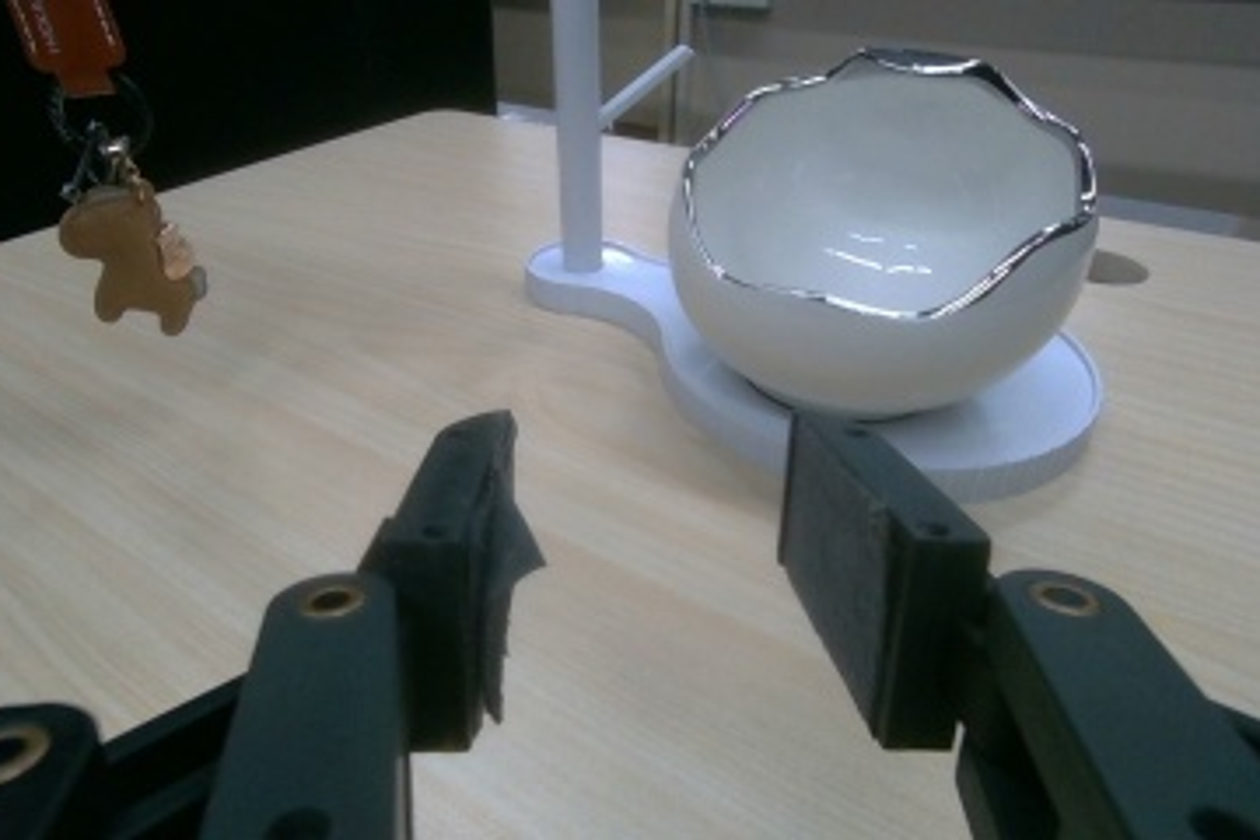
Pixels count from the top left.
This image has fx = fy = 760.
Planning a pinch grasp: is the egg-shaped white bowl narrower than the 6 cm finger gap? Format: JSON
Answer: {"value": false}
